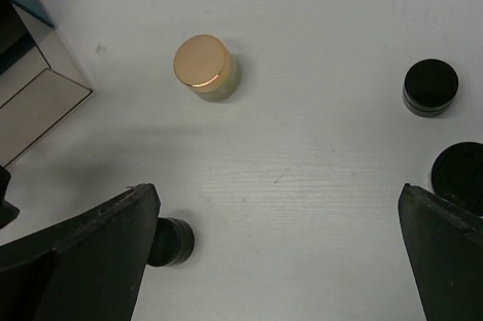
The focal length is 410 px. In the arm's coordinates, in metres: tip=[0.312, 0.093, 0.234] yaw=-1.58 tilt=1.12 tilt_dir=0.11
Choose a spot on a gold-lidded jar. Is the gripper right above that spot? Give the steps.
Gold-lidded jar: at (204, 65)
Where the gripper would land: (338, 221)
Error right in the picture ≈ -0.119 m
Error up in the picture ≈ 0.147 m
Picture right, in the arm's axes = (cos(yaw), sin(yaw)) = (cos(-1.58), sin(-1.58)) = (-0.009, -1.000)
Picture up, in the arm's axes = (-sin(yaw), cos(yaw)) = (1.000, -0.009)
Move = error right × picture right + error up × picture up = -0.119 × (-0.009, -1.000) + 0.147 × (1.000, -0.009) = (0.148, 0.118) m
Goal = tip + move = (0.312, 0.093) + (0.148, 0.118) = (0.460, 0.211) m
Length of the move = √(0.148² + 0.118²) = 0.189 m
Lined up (within 0.02 m)? 0.189 ≥ 0.02, so no
